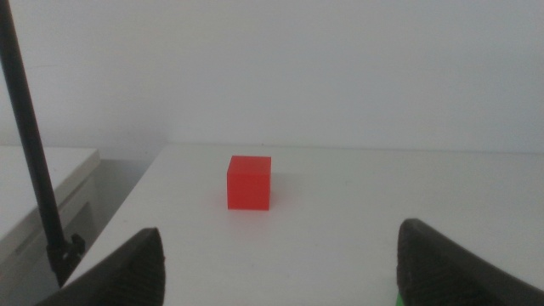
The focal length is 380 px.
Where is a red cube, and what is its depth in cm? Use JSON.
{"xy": [248, 173], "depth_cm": 44.1}
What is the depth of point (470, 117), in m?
0.639
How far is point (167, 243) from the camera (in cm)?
41.3
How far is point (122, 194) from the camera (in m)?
0.704
